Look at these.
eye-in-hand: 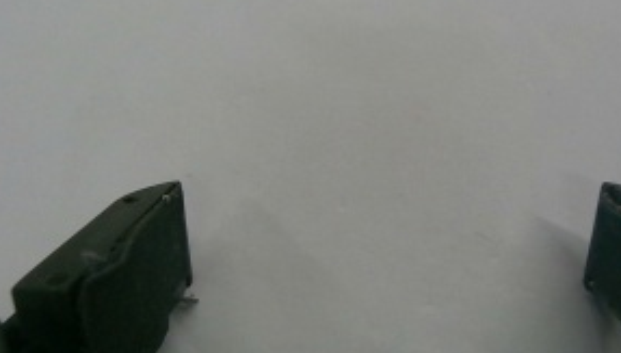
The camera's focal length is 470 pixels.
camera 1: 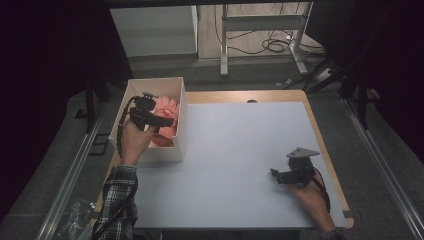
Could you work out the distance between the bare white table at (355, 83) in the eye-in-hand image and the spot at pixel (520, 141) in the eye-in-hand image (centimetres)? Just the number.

4.8

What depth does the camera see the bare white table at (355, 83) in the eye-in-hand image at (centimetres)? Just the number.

13.2

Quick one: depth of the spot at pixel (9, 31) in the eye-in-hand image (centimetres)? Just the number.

14.8

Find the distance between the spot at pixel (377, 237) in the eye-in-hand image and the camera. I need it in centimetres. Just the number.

11.2

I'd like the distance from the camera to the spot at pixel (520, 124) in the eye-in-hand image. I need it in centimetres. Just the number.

12.3

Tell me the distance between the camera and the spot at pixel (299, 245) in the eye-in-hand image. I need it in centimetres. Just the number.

11.3

